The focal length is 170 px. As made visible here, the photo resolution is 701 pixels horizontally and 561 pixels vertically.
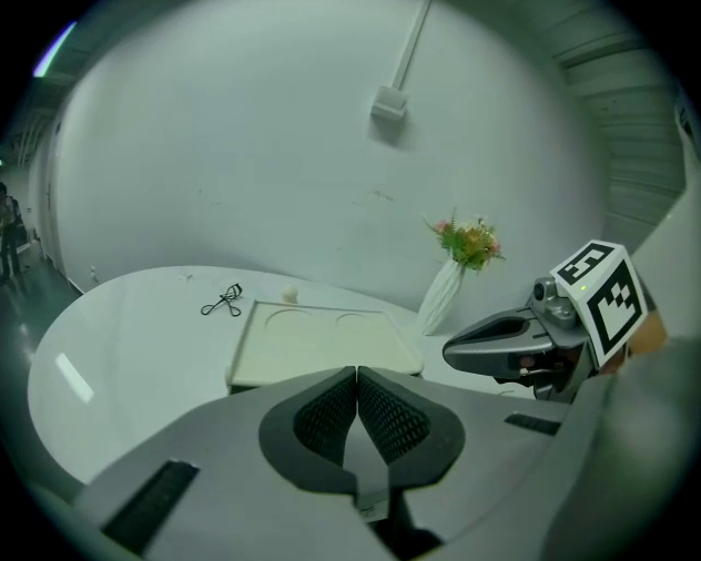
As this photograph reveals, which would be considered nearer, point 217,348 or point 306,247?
point 217,348

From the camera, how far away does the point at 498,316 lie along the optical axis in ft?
0.520

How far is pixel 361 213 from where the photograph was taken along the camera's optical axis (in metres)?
0.472

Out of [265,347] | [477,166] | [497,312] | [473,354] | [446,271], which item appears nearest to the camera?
[473,354]

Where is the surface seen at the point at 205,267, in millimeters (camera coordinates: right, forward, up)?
(-440, 420, 40)

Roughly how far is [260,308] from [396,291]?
448 millimetres

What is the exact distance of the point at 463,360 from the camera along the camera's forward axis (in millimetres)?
132

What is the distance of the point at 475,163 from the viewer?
40.9 cm

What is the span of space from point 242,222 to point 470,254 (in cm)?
63.4

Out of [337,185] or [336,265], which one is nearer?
[337,185]

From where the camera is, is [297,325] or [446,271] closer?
[297,325]

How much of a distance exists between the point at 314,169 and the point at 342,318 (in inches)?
16.30

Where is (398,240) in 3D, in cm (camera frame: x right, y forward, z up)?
(15.1, 50.5, 12.7)

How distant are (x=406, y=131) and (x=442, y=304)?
49.9cm

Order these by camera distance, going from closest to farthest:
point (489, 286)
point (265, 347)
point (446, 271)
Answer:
point (265, 347) < point (446, 271) < point (489, 286)

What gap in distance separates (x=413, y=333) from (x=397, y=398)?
15.47 inches

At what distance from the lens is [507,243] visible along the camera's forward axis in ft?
1.703

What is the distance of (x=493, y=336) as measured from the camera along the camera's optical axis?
14.9cm

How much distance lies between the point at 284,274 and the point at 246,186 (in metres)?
0.299

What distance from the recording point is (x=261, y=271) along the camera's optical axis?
0.520 meters

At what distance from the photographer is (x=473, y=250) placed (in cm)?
32.0

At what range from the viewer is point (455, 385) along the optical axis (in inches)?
10.99

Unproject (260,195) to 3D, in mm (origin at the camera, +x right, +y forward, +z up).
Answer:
(-269, 436, 253)
